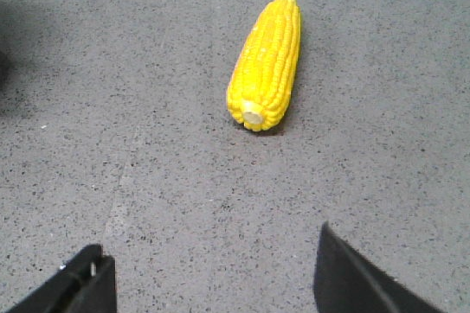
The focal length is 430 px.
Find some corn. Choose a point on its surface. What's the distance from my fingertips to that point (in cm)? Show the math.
Where the fingertips would meet: at (215, 271), depth ≈ 11.7 cm
Corn: at (261, 82), depth ≈ 33.8 cm
Forward = object depth − fingertip depth = 33.8 − 11.7 = 22.1 cm
Right of the fingertips ≈ 4.3 cm
Down from the fingertips ≈ -8.9 cm
Total distance = √(forward² + right² + down²) = √(22.1² + 4.3² + (-8.9)²) = 24.2 cm
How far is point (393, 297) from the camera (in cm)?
8.1
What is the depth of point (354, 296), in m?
0.089
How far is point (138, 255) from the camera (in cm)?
29.5
